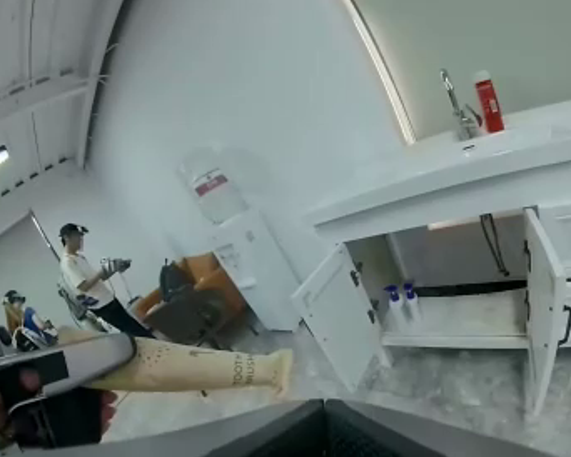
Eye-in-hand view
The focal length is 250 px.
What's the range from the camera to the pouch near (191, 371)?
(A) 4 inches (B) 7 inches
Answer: (B)
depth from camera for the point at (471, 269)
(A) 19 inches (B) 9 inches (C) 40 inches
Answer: (C)
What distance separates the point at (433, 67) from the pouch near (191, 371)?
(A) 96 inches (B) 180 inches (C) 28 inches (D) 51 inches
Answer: (D)
